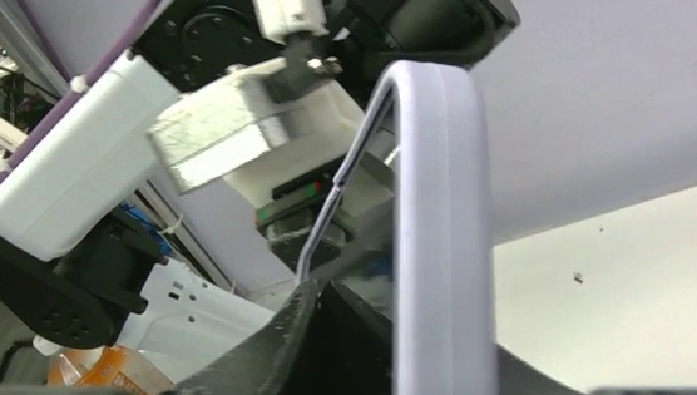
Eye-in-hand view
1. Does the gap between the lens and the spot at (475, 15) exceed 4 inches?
yes
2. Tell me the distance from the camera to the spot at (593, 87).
25.3 inches
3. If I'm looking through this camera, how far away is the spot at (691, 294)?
21.8 inches
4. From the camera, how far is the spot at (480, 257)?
3.0 inches
